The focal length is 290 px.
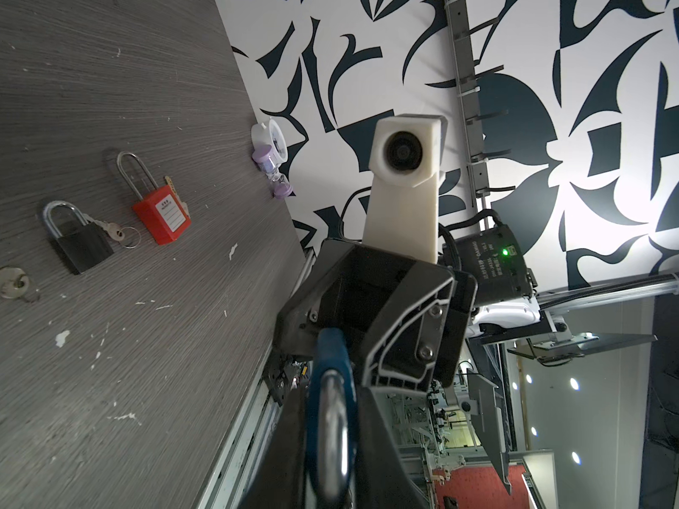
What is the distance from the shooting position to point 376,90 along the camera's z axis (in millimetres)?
623

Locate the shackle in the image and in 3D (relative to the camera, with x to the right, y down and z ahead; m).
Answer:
(333,434), at (-0.001, 0.037, 0.064)

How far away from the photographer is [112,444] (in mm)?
213

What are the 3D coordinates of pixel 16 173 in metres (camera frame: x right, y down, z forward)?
(-0.221, -0.052, 0.183)

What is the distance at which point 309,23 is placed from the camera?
58.5 cm

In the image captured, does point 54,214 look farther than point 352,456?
Yes

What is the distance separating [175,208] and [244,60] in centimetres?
49.2

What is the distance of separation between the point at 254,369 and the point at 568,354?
62.8 cm

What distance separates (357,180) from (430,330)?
1.935ft

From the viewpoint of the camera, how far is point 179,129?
354 millimetres

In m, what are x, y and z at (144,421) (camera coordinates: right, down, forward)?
(-0.167, 0.133, 0.240)

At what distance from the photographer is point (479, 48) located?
0.58 metres

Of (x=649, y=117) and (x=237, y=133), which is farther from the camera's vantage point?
(x=649, y=117)

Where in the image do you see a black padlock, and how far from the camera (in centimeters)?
[80, 244], 20.6 centimeters

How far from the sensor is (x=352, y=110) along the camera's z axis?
0.64 metres

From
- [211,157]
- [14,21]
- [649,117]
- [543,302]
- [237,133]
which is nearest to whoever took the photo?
[14,21]

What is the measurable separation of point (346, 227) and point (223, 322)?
452 millimetres

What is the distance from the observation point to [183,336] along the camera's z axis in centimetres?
29.9

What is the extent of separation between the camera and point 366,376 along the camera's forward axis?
116 mm
